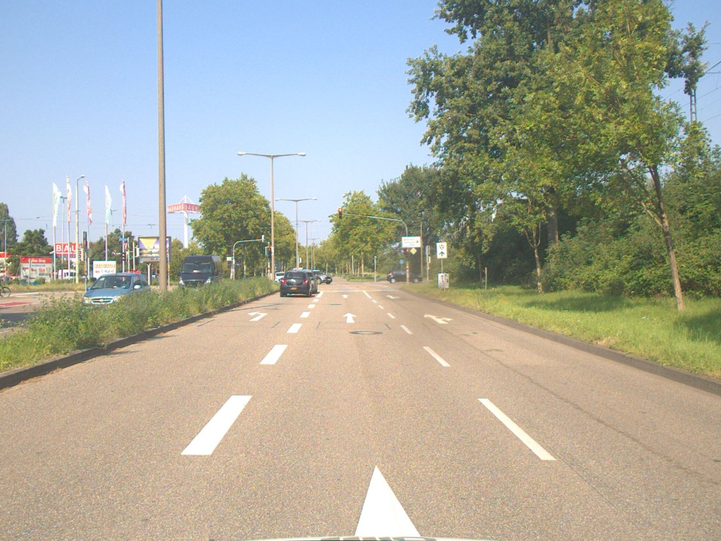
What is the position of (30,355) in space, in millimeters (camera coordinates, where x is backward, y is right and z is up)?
(-10395, -4772, -1177)

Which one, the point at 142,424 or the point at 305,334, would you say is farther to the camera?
the point at 305,334

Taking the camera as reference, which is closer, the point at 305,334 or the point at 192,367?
the point at 192,367

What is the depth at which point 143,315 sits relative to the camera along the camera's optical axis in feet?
50.1

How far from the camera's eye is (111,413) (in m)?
7.48

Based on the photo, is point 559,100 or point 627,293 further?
point 627,293

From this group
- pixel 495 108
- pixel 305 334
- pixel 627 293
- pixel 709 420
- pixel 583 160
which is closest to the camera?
pixel 709 420

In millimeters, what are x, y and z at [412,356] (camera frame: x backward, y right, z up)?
(-13209, 942, -1485)

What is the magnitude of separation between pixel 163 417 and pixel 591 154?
13864 mm

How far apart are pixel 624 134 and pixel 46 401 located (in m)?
14.4

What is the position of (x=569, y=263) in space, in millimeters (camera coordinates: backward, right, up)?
(-37394, 10639, 325)

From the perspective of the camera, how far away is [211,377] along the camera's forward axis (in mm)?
10260

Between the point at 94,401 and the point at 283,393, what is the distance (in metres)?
2.22

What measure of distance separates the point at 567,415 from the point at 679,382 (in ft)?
10.9

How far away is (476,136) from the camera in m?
40.0

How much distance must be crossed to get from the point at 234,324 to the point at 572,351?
9386 mm

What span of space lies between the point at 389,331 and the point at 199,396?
10.3 meters

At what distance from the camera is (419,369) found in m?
11.4

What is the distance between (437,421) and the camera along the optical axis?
7526 millimetres

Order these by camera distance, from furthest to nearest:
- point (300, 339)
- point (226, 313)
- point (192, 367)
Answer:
point (226, 313), point (300, 339), point (192, 367)

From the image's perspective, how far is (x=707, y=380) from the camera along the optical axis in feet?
32.3

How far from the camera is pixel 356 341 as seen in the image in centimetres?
1586

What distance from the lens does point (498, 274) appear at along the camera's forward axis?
51458 mm
